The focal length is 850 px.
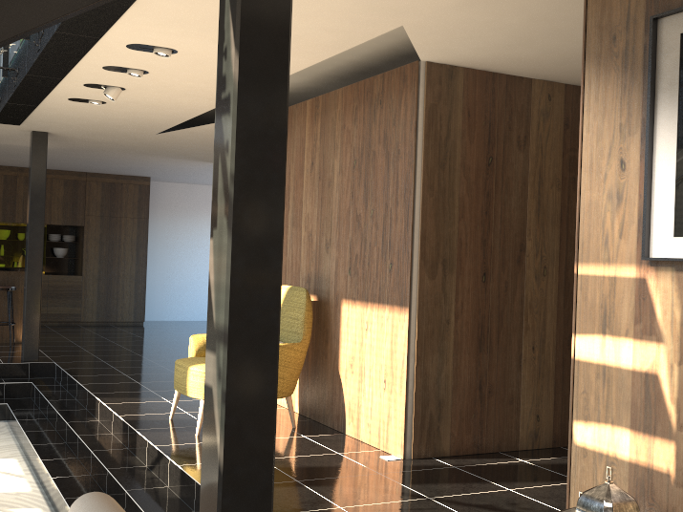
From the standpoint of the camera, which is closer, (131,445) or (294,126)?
(131,445)

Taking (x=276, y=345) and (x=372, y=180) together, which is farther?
(x=372, y=180)

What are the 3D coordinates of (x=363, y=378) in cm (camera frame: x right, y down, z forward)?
(16, 90, 623)

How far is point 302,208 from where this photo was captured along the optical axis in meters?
7.30

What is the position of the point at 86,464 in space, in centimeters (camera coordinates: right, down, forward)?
(-197, 161, 649)

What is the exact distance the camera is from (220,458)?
8.17ft

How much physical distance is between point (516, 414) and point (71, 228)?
11.4 meters

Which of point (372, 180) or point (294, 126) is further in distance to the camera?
point (294, 126)

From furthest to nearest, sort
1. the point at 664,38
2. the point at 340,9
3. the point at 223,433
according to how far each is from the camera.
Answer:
1. the point at 340,9
2. the point at 664,38
3. the point at 223,433

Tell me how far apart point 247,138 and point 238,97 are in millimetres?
123

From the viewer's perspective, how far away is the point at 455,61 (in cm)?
572

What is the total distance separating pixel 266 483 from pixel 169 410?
4.79m

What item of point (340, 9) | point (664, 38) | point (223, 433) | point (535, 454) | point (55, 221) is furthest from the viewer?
point (55, 221)

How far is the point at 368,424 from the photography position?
614 cm

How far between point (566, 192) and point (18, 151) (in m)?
8.54

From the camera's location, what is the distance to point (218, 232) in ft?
8.43

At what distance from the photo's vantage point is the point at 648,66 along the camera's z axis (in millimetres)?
3184

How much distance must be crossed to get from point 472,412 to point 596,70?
10.1 feet

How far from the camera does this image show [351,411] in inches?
251

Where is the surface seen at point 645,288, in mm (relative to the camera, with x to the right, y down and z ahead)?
(1141, 120, 3209)

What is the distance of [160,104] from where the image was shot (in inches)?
306

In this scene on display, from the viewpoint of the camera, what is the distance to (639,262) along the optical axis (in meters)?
3.24

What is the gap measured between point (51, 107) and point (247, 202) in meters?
6.31
